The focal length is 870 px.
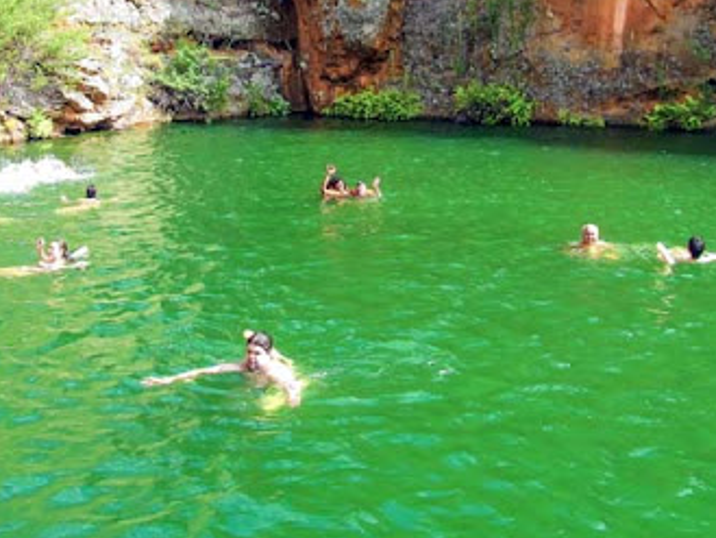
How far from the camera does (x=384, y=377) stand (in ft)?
28.2

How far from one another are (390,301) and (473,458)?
4.16m

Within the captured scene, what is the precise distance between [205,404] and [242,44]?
33.3 m

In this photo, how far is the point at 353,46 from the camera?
36.8m

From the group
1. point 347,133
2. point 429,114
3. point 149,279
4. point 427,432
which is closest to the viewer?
point 427,432

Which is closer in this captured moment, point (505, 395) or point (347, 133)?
point (505, 395)

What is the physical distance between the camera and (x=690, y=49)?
3121 centimetres

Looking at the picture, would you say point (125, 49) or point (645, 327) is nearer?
point (645, 327)

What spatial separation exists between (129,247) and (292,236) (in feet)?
8.94

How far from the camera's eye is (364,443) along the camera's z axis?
725 centimetres

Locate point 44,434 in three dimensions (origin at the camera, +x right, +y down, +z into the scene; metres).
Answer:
(-2.62, 1.37, 7.25)

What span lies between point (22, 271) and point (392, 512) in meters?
7.76

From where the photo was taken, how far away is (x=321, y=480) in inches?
262

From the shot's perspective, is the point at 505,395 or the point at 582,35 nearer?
the point at 505,395

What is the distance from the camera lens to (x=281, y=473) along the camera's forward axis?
22.1 feet

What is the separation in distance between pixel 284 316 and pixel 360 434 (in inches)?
126

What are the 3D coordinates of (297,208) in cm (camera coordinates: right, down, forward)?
(-123, -123, 1722)

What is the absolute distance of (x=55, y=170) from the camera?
71.7 feet

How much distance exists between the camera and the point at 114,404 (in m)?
7.87

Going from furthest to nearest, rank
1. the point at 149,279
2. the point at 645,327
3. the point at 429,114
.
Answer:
the point at 429,114, the point at 149,279, the point at 645,327

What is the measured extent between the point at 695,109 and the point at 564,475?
2745 centimetres

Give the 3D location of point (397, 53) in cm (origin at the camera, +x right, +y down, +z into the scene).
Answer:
(167, -927, 3678)

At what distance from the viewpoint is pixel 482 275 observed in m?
12.2
